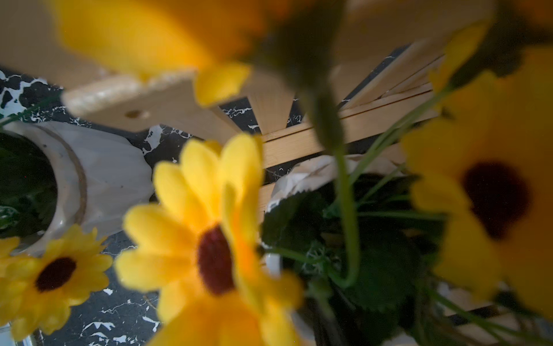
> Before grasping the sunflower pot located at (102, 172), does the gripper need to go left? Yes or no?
Yes
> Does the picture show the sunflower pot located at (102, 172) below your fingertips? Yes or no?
No
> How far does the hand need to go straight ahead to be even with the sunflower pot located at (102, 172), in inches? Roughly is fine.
2
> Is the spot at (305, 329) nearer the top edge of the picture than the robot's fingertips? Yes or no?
No
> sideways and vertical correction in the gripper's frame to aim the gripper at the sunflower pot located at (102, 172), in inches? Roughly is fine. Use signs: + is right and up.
(-5, 1)
